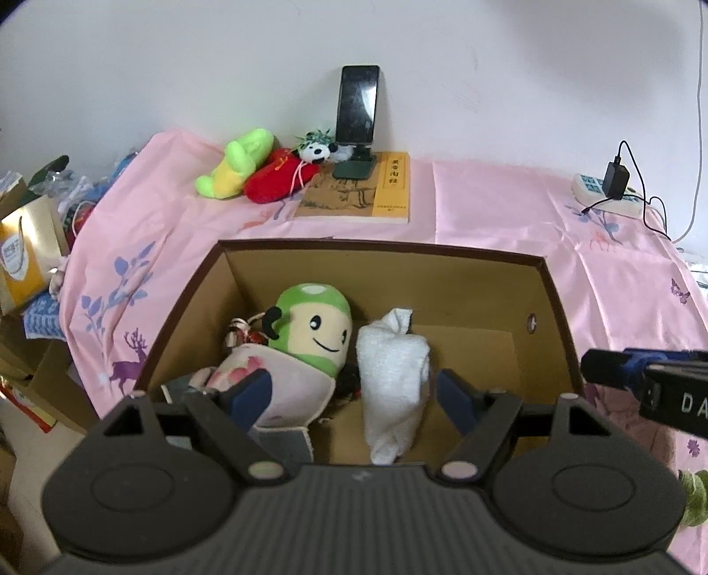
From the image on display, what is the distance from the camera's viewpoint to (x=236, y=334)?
0.324 meters

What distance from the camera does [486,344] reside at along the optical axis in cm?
34.3

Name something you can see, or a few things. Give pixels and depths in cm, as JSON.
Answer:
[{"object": "box", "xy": [385, 252], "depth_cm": 30.0}]

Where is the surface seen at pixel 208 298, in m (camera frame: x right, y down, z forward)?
(-0.154, 0.004, 0.297)

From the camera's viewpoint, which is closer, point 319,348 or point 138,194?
point 319,348

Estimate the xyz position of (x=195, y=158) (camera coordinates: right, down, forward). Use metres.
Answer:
(-0.386, -0.309, 0.631)

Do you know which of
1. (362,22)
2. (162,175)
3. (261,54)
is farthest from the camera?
(162,175)

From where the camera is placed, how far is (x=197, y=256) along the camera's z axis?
0.467 meters

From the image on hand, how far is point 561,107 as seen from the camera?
1.657 ft

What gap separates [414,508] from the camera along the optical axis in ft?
0.161

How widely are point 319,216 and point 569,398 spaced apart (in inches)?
18.45

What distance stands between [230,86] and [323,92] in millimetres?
213

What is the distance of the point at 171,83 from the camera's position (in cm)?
55.2

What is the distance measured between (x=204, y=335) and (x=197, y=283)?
0.053 m

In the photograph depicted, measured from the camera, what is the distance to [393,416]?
24.4 cm

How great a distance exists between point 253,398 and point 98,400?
45.2 cm

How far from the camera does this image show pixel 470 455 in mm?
65

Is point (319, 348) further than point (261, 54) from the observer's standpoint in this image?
No
